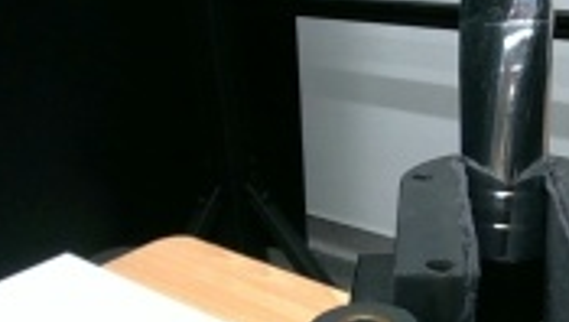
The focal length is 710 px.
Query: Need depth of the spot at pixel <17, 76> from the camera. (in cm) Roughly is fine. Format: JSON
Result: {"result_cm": 145}
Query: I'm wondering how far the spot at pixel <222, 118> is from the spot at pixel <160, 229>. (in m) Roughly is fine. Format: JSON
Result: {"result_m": 0.31}
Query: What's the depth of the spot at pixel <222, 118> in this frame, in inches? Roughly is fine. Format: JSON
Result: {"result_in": 62}
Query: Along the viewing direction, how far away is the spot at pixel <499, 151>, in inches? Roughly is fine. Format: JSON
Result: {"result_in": 3}
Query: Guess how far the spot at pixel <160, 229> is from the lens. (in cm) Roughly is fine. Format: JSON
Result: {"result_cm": 170}
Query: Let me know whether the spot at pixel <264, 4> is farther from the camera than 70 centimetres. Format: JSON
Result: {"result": true}
